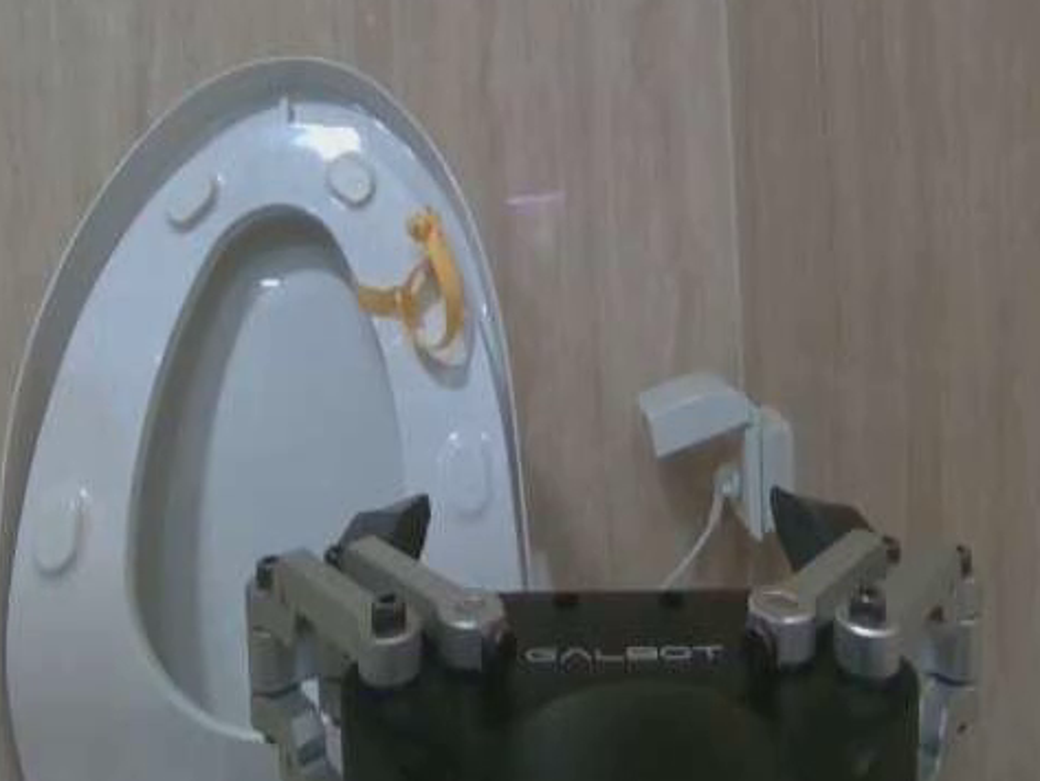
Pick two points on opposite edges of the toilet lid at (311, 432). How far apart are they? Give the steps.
Physical size ~ 36.4 cm
Edges: (10, 449), (513, 422)
Size in pixels = sqrt((513 - 10)**2 + (449 - 422)**2) = 504 px
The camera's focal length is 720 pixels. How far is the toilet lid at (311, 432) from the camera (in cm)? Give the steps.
Distance = focal length * physical size / size in pixels = 720 * 36.4 / 504 = 52.0 cm
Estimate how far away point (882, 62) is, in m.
0.540
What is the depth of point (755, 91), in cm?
79.8
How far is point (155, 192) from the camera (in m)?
0.583
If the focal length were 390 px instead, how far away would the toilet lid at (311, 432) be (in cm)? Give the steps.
Distance = focal length * physical size / size in pixels = 390 * 36.4 / 504 = 28.2 cm
